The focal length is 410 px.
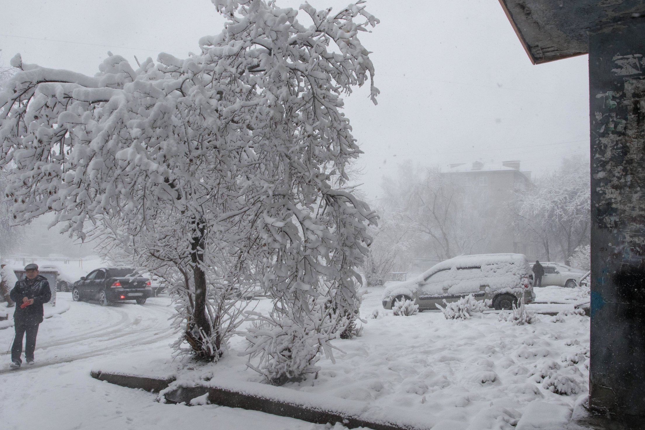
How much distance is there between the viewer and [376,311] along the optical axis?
370 inches

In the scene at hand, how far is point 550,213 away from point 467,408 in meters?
34.9

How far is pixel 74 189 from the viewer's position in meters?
3.27

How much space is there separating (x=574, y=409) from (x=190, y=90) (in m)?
4.07

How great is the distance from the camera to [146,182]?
3.36 metres

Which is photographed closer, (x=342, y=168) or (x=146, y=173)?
(x=146, y=173)

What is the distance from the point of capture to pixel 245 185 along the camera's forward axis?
366 cm

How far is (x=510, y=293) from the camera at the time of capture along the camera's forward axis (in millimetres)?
10328

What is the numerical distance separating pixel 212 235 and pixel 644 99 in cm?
430

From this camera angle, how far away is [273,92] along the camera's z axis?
142 inches

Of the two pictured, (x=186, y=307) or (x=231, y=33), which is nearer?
(x=231, y=33)

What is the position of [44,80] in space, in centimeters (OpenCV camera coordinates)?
(-255, -124, 376)

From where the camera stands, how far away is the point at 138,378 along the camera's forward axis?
5.11 metres

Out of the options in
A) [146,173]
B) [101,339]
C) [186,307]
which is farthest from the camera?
[101,339]

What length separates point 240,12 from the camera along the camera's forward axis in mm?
3636

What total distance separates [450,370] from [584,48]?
3876 mm

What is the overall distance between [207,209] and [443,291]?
342 inches

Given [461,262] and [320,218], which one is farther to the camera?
[461,262]

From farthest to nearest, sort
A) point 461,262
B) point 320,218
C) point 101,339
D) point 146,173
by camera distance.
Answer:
point 461,262, point 101,339, point 320,218, point 146,173

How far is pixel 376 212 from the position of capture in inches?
156

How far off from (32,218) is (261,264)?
82.7 inches

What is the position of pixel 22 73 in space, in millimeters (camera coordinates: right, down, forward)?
(-2674, -1263, 3652)

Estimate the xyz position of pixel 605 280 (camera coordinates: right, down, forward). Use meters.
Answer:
(2.32, 0.53, 3.36)
